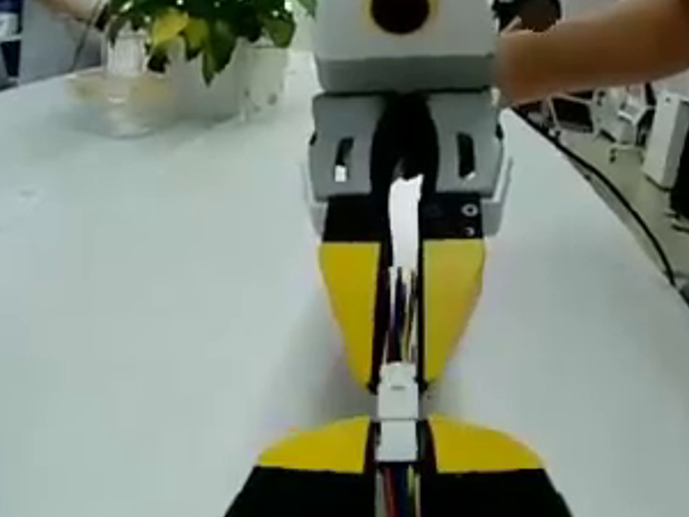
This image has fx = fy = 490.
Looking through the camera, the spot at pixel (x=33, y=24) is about 111 cm away.
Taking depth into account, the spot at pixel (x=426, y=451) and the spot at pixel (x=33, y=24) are 157 cm apart.
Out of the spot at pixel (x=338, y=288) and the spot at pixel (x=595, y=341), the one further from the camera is the spot at pixel (x=595, y=341).
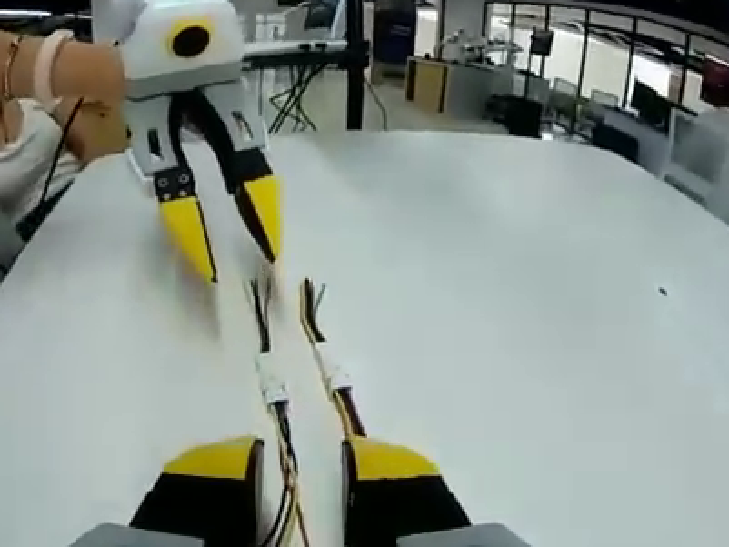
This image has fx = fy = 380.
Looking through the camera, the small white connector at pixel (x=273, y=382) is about 19 cm away.
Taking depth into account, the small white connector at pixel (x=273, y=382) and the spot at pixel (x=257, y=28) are 636 cm apart.
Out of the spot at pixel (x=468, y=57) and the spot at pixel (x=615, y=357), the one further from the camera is the spot at pixel (x=468, y=57).
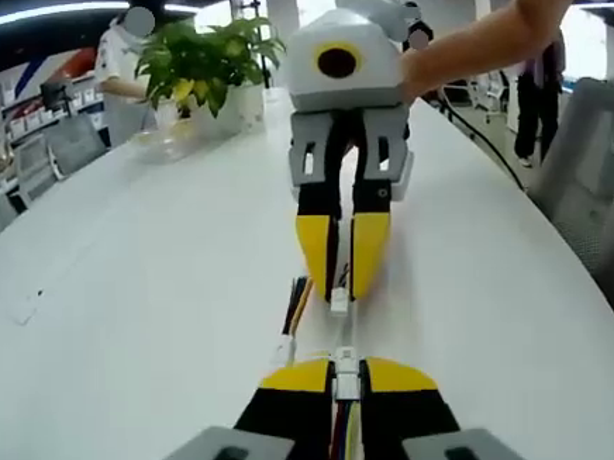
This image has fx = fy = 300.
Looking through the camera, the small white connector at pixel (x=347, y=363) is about 11 cm away.
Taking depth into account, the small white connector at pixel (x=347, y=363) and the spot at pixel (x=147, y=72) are 76 cm apart.
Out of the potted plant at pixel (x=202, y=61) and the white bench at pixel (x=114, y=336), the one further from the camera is the potted plant.
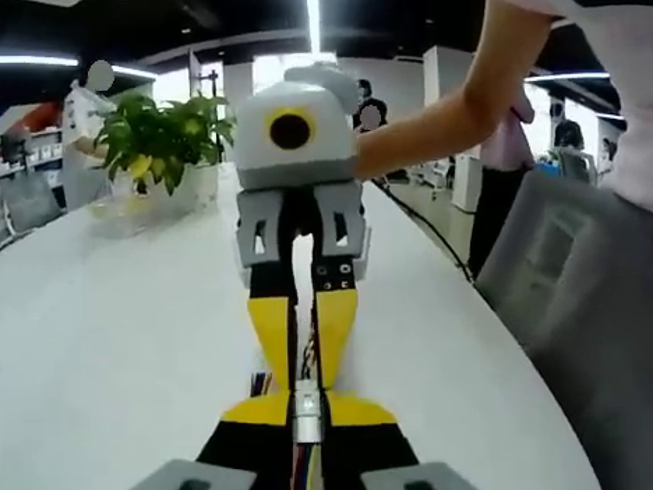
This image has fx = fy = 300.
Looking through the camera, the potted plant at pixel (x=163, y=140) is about 56 cm away.
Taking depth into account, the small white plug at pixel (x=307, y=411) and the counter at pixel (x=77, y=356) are 27 cm apart.
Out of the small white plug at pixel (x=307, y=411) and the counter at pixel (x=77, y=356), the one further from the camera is the counter.
